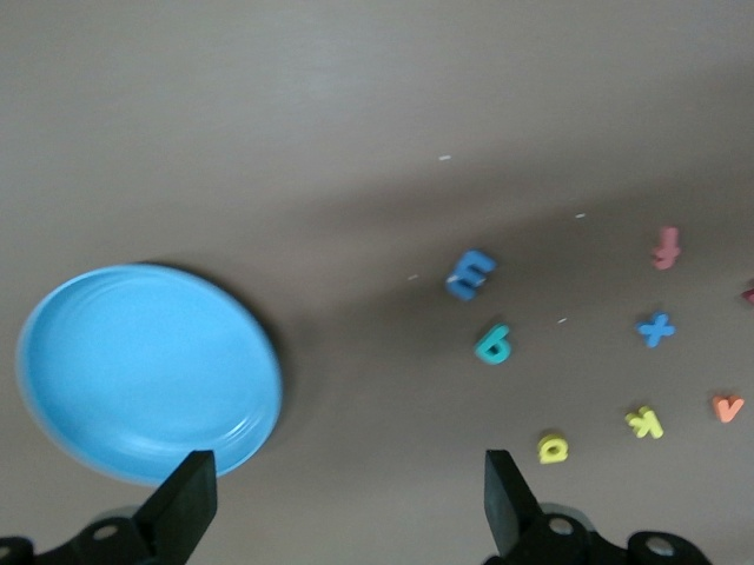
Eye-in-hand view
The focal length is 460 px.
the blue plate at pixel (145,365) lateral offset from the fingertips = 18.3 centimeters to the left.
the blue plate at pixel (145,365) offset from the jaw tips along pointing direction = 20.7 centimeters.
